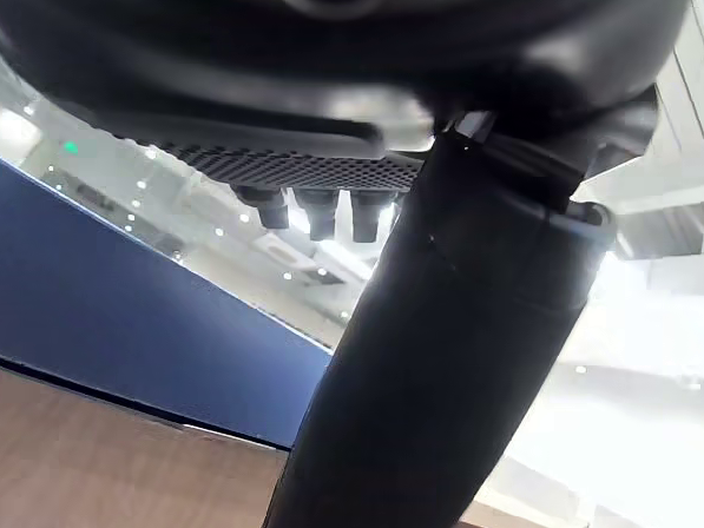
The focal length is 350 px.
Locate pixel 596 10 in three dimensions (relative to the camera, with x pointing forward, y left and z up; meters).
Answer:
(0.041, -0.028, 0.029)

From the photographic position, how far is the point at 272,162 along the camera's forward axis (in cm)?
7.7

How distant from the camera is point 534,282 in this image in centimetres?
4.8

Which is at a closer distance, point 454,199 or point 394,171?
point 454,199

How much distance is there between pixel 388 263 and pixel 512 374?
2.5 centimetres

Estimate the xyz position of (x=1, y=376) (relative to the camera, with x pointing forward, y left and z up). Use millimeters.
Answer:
(128, 124, -40)

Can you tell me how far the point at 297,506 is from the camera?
0.062m

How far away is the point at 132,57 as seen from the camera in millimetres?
45

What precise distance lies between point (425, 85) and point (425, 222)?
0.017 meters

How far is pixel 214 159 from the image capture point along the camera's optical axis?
0.242ft

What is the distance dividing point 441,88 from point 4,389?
17.2 centimetres

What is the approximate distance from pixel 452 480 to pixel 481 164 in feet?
0.164

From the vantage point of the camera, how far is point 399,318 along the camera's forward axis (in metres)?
0.051

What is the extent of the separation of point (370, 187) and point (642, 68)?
0.073m

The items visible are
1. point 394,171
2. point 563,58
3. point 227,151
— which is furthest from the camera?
point 394,171

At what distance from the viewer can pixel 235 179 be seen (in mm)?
89

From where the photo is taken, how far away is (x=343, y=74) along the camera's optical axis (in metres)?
0.044

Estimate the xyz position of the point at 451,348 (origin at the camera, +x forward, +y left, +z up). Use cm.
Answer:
(5.0, -1.4, -1.2)

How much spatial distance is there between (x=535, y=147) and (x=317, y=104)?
0.029 metres

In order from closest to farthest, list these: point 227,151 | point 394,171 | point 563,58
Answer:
point 563,58, point 227,151, point 394,171

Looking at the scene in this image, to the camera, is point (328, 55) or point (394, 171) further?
point (394, 171)

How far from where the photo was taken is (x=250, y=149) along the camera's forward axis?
6.3 centimetres
